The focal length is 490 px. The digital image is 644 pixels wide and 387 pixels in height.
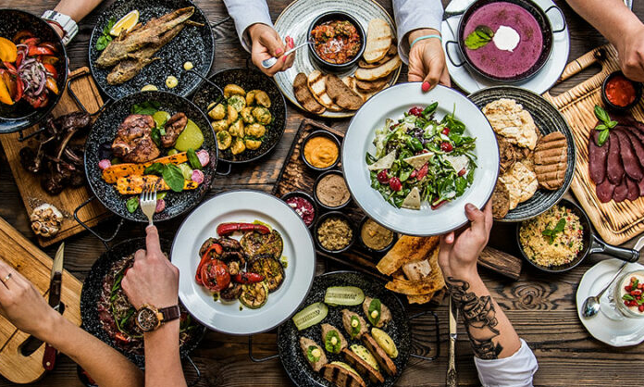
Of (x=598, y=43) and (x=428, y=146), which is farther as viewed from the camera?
(x=598, y=43)

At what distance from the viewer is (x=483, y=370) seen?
7.23 ft

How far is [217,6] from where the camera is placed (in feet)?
8.62

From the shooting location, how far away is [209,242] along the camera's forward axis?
7.36ft

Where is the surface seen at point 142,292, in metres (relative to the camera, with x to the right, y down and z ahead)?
(-0.73, 0.40, 2.03)

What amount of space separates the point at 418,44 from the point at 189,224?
136 centimetres

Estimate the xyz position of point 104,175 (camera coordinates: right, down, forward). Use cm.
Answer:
(-99, -8, 227)

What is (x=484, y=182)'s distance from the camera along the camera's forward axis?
2097 mm

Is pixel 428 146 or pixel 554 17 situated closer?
pixel 428 146

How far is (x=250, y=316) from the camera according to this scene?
2.18m

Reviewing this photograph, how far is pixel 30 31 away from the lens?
2.32 m

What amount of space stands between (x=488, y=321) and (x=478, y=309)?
0.07 meters

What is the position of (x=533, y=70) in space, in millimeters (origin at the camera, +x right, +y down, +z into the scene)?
(1040, -602, 2387)

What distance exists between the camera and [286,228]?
7.38 ft

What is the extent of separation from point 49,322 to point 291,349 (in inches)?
40.4

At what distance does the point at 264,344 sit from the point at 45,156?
1356mm

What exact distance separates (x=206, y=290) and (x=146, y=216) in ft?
1.39

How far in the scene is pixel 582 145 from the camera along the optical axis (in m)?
2.41

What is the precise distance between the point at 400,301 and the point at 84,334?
55.0 inches

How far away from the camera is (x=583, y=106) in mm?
2447
